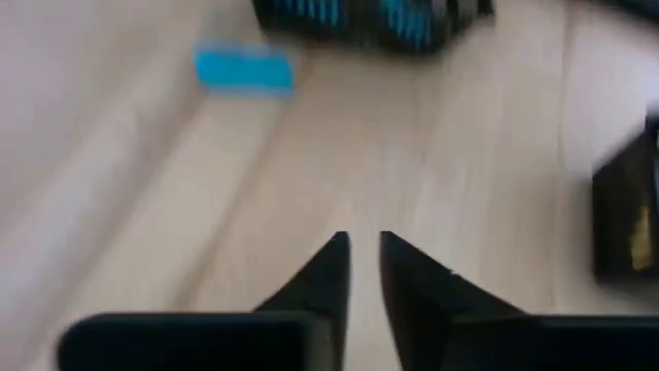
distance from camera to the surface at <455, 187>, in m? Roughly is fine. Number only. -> 0.21
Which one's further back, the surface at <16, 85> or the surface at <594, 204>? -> surface at <594, 204>
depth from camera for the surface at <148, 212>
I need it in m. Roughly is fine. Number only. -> 0.17
